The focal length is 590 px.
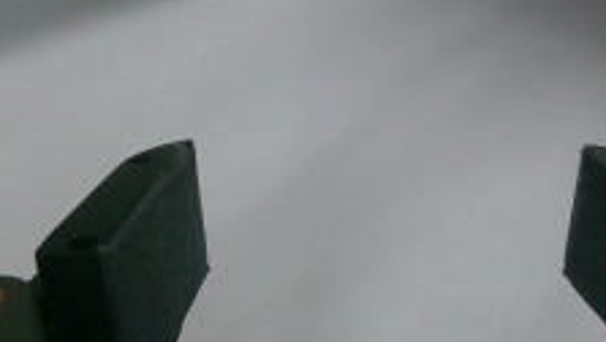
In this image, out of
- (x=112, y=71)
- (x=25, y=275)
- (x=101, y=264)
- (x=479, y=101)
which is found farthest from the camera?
(x=479, y=101)

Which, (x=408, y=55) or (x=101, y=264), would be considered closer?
(x=101, y=264)

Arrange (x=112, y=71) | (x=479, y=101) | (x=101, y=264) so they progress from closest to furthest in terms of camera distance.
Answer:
1. (x=101, y=264)
2. (x=112, y=71)
3. (x=479, y=101)

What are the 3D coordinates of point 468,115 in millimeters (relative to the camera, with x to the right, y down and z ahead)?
(60, -20, 211)

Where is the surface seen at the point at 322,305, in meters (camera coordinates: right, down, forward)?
(0.006, 0.038, 0.164)

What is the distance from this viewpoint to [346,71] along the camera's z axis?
8.20 inches

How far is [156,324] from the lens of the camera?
3.43 inches

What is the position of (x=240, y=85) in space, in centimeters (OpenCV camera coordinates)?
(-2.0, -2.8, 19.5)

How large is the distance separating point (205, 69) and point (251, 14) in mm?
31

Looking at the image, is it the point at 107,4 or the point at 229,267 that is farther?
the point at 107,4

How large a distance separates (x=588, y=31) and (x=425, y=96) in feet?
0.318

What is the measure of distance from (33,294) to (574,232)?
89 millimetres

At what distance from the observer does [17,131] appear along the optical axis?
0.560 ft

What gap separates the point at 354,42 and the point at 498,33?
6.4cm

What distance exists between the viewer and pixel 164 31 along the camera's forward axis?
0.654ft

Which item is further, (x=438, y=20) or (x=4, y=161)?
(x=438, y=20)

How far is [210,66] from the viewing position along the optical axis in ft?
0.644

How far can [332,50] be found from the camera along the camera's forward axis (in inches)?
8.33

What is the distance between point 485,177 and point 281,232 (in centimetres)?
7.5

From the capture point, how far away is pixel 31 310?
7.2 centimetres

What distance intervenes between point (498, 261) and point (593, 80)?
0.104 meters

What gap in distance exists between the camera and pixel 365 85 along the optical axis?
8.15 inches

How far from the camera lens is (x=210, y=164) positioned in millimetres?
178
